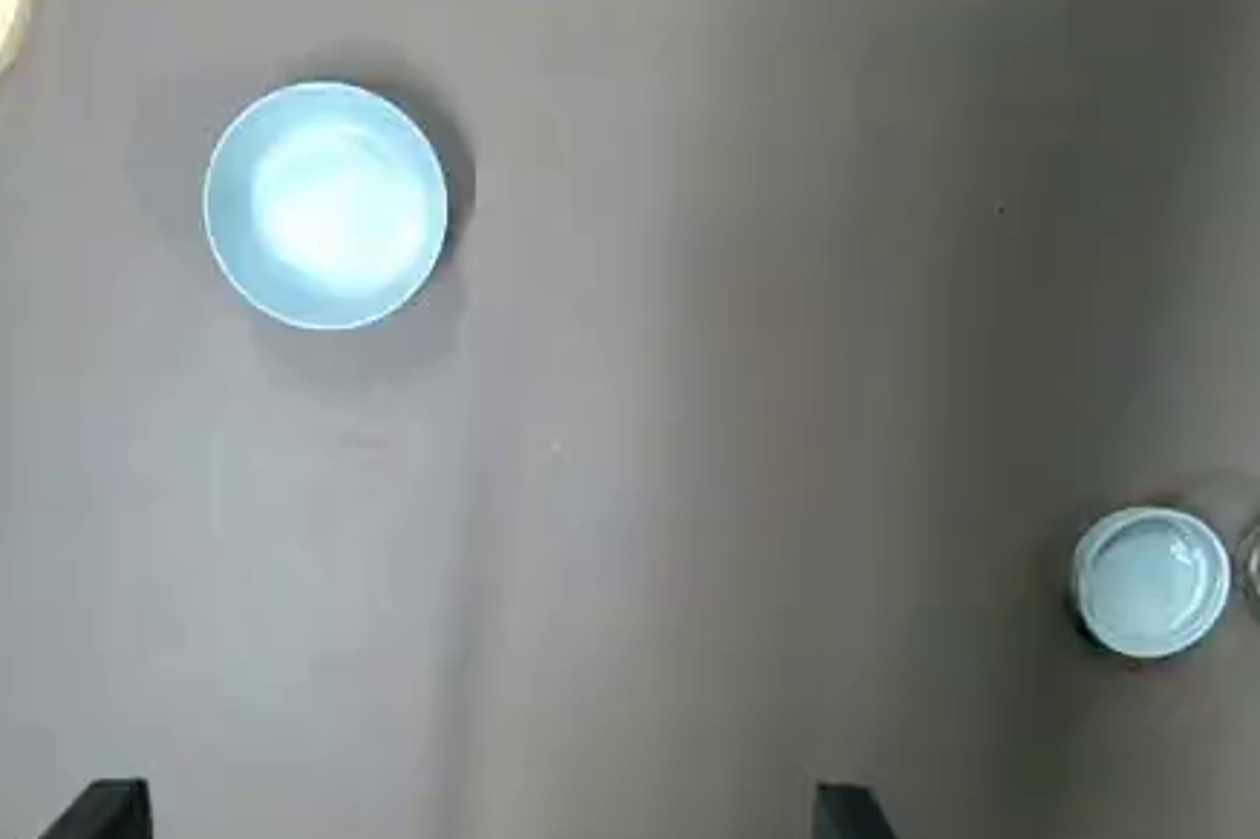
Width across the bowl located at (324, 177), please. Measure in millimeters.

122

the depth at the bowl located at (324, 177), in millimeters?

585

